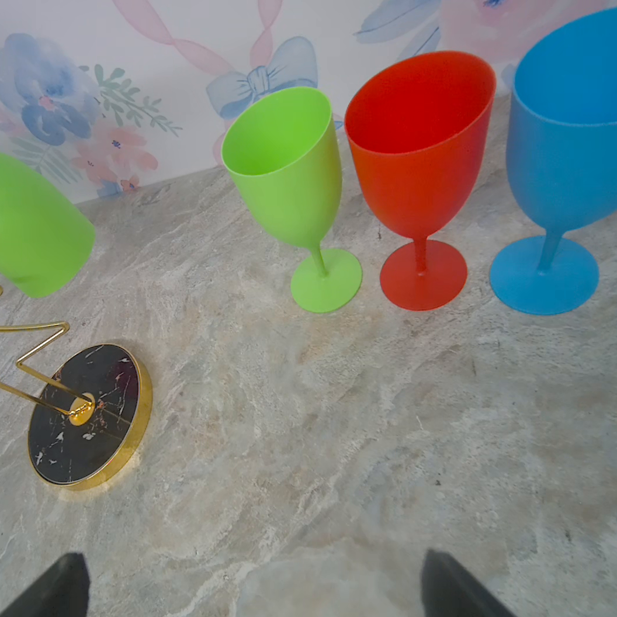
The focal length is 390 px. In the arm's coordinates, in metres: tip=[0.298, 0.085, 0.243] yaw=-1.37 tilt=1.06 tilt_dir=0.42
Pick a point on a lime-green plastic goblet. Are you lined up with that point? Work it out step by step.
Lime-green plastic goblet: pixel (281, 125)
Spot straight below the gripper: (367, 593)
Error right in the picture ~ 0.000 m
Error up in the picture ~ 0.294 m
Picture right, in the arm's axes = (cos(yaw), sin(yaw)) = (cos(-1.37), sin(-1.37)) = (0.199, -0.980)
Picture up, in the arm's axes = (-sin(yaw), cos(yaw)) = (0.980, 0.199)
Move = error right * picture right + error up * picture up = 0.000 * (0.199, -0.980) + 0.294 * (0.980, 0.199) = (0.288, 0.059) m
Goal = tip + move = (0.298, 0.085) + (0.288, 0.059) = (0.586, 0.144) m
Length of the move = sqrt(0.288**2 + 0.059**2) = 0.294 m
Lined up (within 0.02 m)? 0.294 >= 0.02, so no
